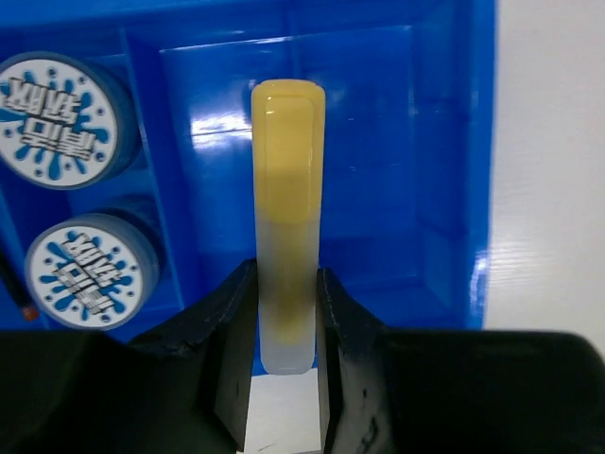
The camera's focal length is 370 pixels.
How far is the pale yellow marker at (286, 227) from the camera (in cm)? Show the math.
Physical span ≈ 2.2 cm
Edges: (256, 227), (319, 227)
Span in pixels = 319 - 256 = 63 px
Depth = focal length * physical span / span in pixels = 370 * 2.2 / 63 = 12.9 cm
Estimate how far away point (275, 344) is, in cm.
15.2
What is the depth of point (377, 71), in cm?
24.4
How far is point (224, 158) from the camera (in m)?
0.254
